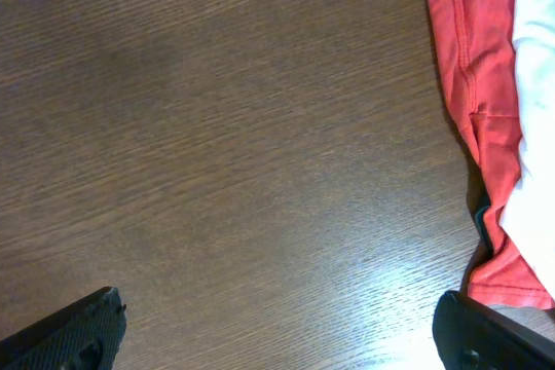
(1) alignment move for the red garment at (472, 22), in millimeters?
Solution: Needs 130 mm right and 78 mm up to point at the red garment at (472, 22).
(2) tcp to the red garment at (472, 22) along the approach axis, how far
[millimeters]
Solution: Roughly 178 mm ahead of the tips.
